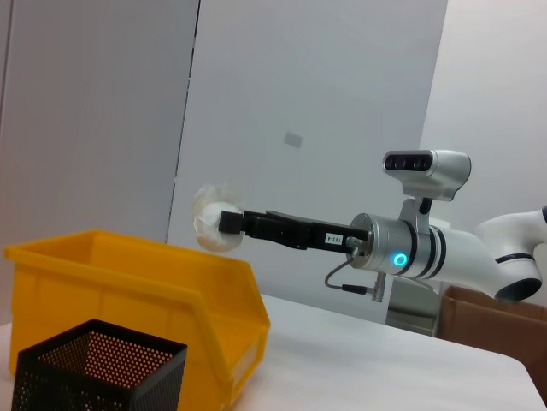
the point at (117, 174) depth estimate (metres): 0.75
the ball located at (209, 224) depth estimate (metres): 0.52
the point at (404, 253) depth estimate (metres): 0.56
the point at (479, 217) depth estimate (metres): 2.75
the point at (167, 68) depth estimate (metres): 0.83
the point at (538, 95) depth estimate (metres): 2.60
